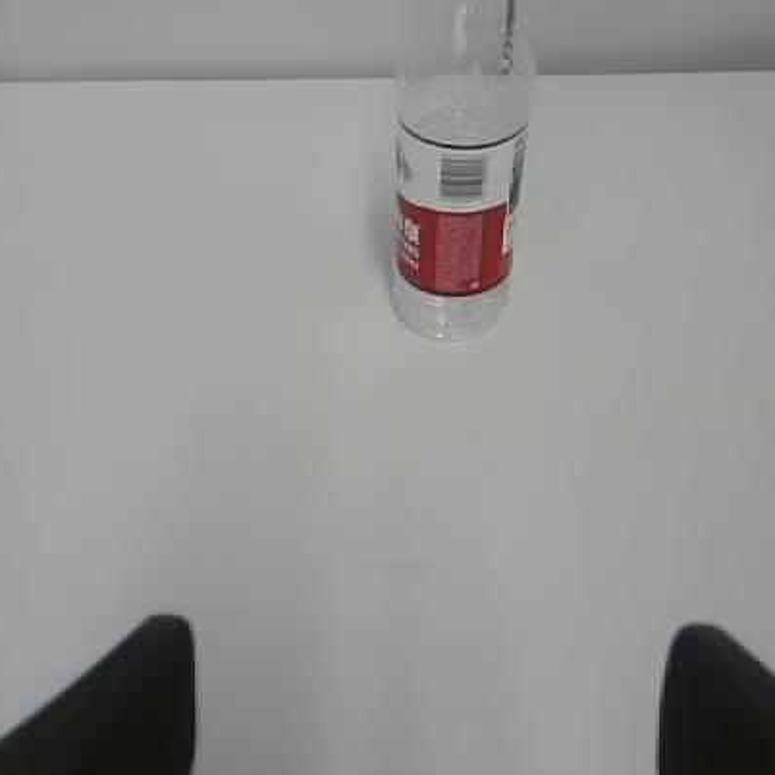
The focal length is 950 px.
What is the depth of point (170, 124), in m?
0.655
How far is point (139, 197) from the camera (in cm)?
59.3
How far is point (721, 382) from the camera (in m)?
0.483
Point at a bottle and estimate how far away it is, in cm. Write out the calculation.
Position in the image: (465, 74)
Opposite edges: (397, 159), (522, 163)
Size in pixels = sqrt((522 - 397)^2 + (163 - 159)^2) = 125 px
Actual size: about 5.7 cm
Depth = focal length * actual size / size in pixels = 950 * 5.7 / 125 = 43.3 cm
